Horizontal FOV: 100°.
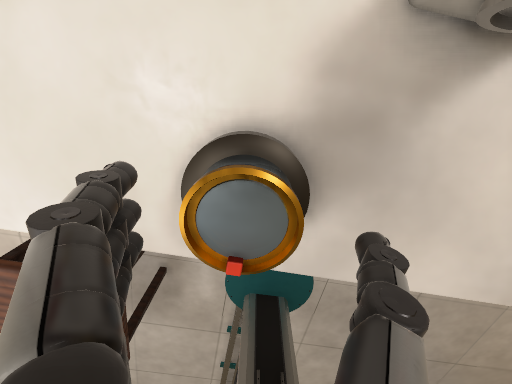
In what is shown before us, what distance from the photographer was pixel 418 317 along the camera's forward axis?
0.08 m

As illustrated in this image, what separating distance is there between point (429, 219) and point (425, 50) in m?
0.20

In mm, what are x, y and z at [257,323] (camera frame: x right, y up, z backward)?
(7, -571, -942)

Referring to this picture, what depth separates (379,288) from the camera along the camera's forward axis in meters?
0.09

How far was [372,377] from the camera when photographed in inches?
2.25

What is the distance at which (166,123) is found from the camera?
245 mm

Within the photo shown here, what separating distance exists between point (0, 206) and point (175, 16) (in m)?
0.34

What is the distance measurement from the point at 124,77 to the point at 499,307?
7.604ft

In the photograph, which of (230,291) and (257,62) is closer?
(257,62)

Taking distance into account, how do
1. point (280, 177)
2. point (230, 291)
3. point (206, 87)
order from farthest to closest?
point (230, 291) → point (206, 87) → point (280, 177)

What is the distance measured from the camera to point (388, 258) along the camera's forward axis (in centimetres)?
10.8

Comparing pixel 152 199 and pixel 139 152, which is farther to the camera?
pixel 152 199

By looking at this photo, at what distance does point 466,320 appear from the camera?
1.50m

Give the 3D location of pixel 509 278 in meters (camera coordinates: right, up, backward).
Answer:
(0.383, -0.131, -0.328)

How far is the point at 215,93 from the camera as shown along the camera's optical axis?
231 millimetres

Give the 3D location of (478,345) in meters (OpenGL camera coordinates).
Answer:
(1.646, -1.136, -1.605)

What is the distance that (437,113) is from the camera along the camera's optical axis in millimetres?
236

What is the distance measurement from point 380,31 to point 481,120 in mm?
152

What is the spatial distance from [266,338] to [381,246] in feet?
3.15

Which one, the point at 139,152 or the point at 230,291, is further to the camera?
the point at 230,291

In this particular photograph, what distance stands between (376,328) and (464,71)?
0.28m

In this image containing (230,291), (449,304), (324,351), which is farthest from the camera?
(324,351)

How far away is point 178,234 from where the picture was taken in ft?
1.00
